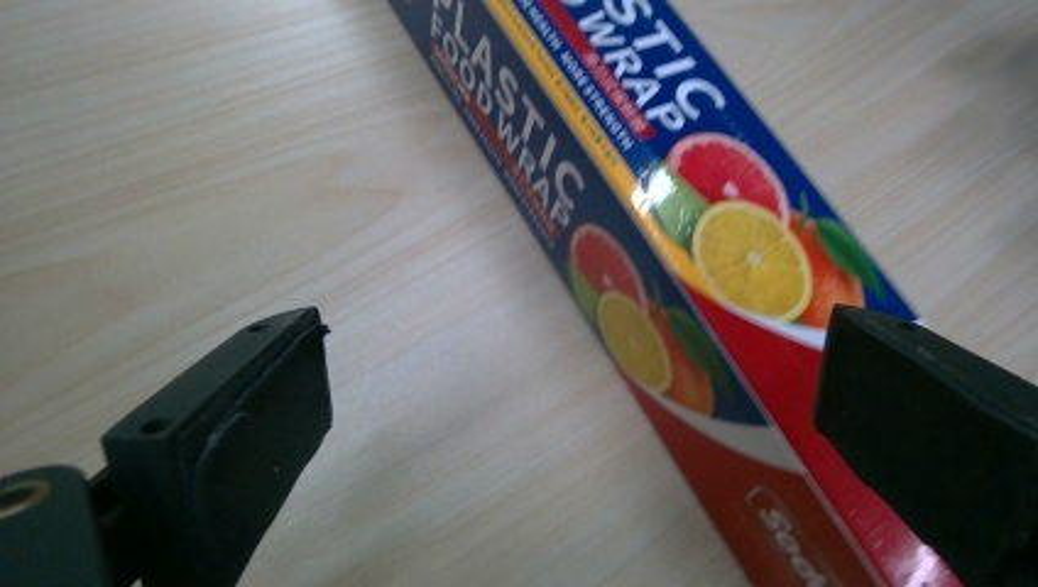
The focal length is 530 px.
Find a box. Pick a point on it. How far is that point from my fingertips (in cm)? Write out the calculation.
Where the fingertips would meet: at (564, 329), depth ≈ 11.4 cm
Box: at (708, 255), depth ≈ 12.7 cm
Forward = object depth - fingertip depth = 12.7 - 11.4 = 1.3 cm
Right of the fingertips ≈ 3.6 cm
Down from the fingertips ≈ -1.7 cm
Distance = √(forward² + right² + down²) = √(1.3² + 3.6² + (-1.7)²) = 4.2 cm
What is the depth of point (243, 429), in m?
0.067
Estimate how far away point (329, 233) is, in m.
0.167
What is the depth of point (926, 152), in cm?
22.8
